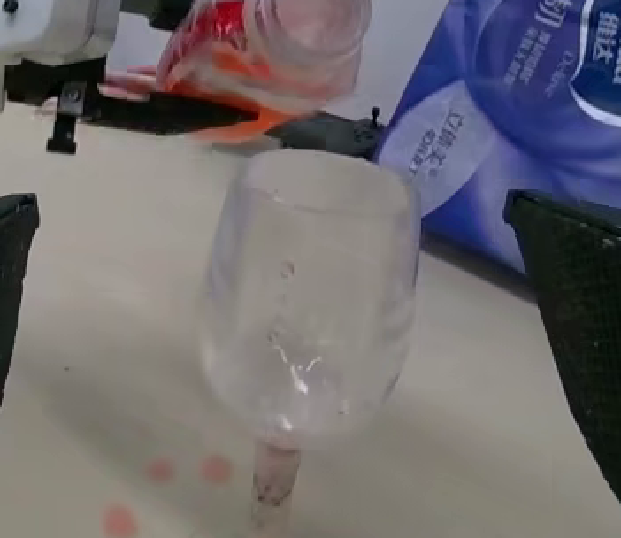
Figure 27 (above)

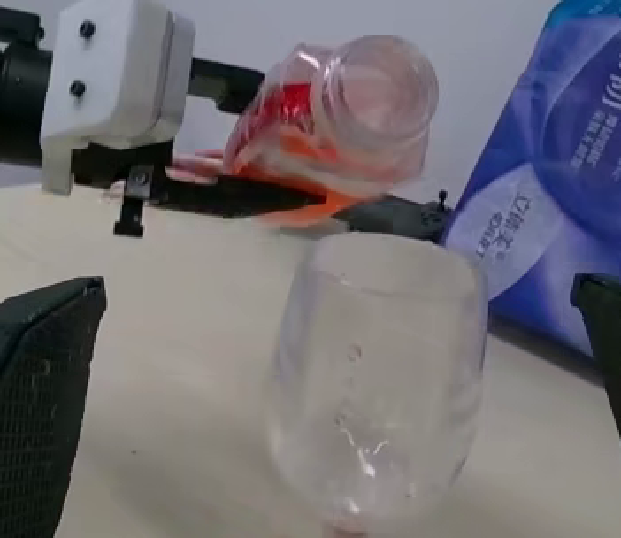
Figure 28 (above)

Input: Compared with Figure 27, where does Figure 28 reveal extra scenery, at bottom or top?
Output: Top
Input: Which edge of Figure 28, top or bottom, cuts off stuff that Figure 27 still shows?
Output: Bottom
